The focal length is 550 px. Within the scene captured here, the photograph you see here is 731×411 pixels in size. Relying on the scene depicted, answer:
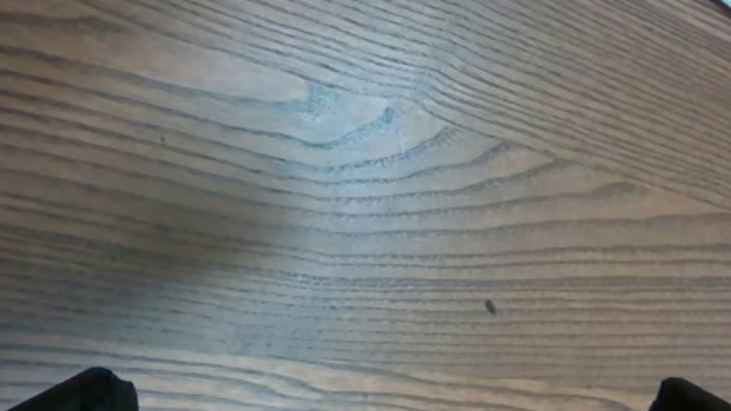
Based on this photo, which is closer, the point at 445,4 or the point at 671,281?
the point at 445,4

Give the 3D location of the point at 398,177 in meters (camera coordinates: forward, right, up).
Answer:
(0.250, 0.016, 0.013)

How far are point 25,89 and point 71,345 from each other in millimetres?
99

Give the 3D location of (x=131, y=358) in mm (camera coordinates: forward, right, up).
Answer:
(226, -96, -63)

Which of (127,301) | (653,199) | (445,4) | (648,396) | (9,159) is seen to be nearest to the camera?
(9,159)

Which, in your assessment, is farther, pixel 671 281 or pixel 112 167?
pixel 671 281

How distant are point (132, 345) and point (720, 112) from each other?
0.330 meters

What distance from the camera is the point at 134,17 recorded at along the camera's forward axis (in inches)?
8.11

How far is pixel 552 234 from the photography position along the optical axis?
282 mm

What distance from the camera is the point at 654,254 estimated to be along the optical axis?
30.7cm

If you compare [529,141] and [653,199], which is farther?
[653,199]

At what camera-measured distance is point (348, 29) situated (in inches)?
9.12

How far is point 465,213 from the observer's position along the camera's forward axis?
0.264 metres

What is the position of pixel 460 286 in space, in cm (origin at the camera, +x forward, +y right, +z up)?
(27.0, 4.8, -4.1)

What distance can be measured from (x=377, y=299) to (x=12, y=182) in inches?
6.09

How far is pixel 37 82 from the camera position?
0.200m

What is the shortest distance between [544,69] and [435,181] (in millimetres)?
79

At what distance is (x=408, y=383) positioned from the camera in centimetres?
27.0

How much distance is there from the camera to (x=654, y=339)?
0.318 meters

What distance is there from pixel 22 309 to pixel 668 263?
1.067 ft

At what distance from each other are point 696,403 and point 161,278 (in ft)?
0.646

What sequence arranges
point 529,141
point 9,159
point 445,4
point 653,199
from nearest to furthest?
point 9,159, point 445,4, point 529,141, point 653,199

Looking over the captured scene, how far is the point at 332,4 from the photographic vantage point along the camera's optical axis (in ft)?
0.747
